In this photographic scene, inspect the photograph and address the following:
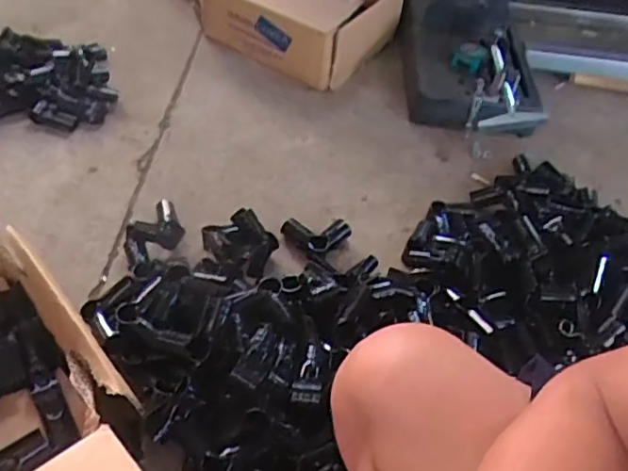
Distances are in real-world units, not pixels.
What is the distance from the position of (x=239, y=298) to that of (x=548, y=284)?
44.4 cm

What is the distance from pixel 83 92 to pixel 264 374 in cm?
78.8

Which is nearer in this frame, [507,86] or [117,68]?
[507,86]

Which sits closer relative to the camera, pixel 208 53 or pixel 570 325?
pixel 570 325

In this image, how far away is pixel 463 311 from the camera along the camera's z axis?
2.796 feet

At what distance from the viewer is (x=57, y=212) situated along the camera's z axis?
1.000 meters

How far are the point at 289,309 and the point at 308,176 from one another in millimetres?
382

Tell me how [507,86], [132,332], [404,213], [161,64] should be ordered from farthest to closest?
[161,64], [507,86], [404,213], [132,332]

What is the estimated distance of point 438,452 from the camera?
1.400 ft

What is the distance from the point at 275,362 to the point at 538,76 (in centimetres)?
115.4

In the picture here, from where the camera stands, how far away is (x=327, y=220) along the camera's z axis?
1.035 m

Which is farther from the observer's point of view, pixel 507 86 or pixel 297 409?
pixel 507 86

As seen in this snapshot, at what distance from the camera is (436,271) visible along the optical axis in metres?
0.917

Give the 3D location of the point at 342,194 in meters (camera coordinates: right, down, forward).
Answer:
(0.051, -0.072, 1.066)

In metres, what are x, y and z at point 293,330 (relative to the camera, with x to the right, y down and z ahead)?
(-0.026, 0.120, 0.767)

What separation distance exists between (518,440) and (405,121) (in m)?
0.989

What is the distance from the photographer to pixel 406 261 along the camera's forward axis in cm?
93.2

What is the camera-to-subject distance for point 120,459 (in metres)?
0.591

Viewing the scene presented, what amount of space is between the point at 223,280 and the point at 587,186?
0.716m

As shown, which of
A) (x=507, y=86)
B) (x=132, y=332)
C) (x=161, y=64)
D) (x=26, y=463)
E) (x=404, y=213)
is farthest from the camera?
(x=161, y=64)

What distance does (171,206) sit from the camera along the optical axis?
97.5 cm

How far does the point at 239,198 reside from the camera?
3.425 ft

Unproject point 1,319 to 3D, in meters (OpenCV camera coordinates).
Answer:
(-0.374, 0.101, 0.725)
